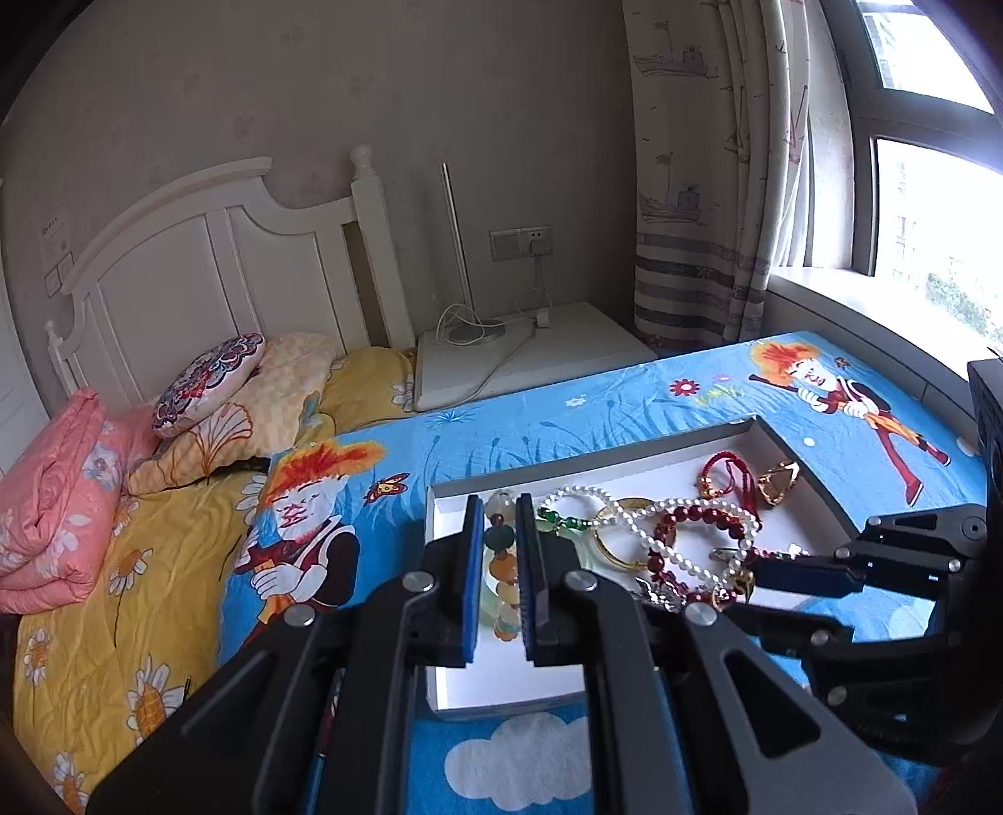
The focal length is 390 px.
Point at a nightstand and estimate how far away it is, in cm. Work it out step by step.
Location: (583, 343)
Endpoints: (416, 374), (623, 328)
Size in pixels = √((623 − 416)² + (374 − 328)²) = 212 px
True size ≈ 51.5 cm
Depth = focal length × true size ÷ size in pixels = 390 × 51.5 ÷ 212 = 94.7 cm
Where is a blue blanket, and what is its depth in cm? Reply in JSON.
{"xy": [350, 491], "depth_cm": 33.6}
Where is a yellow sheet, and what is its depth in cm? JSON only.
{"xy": [179, 541], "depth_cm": 49.5}
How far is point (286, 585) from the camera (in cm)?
24.8
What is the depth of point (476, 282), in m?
1.04
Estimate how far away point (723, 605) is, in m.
0.18
